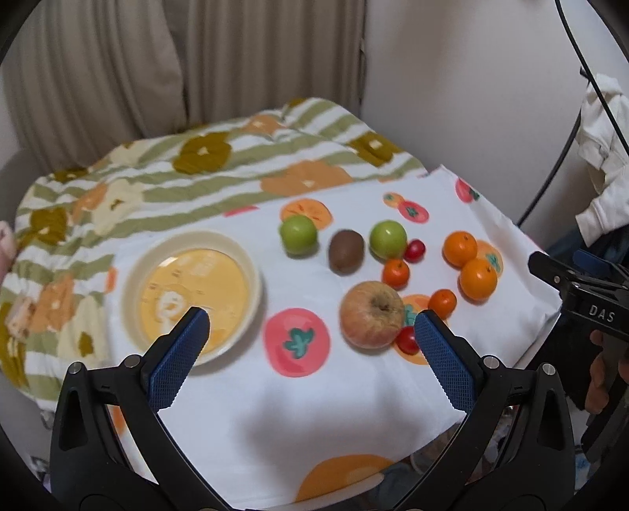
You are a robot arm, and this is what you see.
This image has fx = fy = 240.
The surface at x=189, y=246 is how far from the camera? 12.8 in
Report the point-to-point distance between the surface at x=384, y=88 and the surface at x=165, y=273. 52.7 in
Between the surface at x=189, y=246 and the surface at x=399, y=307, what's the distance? 11.5 in
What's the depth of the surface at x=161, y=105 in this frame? 33.3 in
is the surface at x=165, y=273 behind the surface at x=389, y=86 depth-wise no
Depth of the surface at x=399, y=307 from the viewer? 9.1 in
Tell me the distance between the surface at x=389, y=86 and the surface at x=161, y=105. 45.5 in
